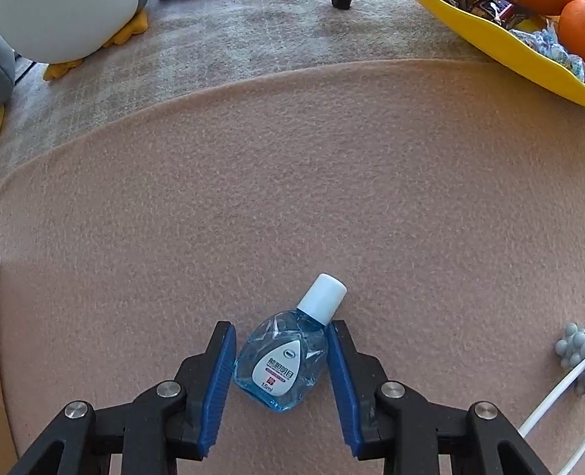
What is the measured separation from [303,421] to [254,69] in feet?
0.59

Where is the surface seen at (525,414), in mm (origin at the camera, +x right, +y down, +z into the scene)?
(117, 86, 106)

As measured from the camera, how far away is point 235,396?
0.12 m

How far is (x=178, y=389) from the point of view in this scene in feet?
0.24

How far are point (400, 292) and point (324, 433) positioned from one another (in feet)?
0.23

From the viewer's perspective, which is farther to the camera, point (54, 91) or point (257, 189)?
point (54, 91)

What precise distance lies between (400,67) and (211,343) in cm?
16.7

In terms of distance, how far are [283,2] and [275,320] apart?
20.3cm

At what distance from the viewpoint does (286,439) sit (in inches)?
4.55

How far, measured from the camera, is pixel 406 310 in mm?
124

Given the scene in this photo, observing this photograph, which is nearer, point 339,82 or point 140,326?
point 140,326

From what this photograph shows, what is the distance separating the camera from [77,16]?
0.14m

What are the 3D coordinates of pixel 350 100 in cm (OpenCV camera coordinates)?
(3.0, -7.0, 14.9)

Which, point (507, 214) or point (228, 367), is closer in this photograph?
point (228, 367)

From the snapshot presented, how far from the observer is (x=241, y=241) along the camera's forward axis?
137 mm

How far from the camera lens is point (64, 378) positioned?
0.13m

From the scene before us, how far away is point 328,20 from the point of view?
16.6cm
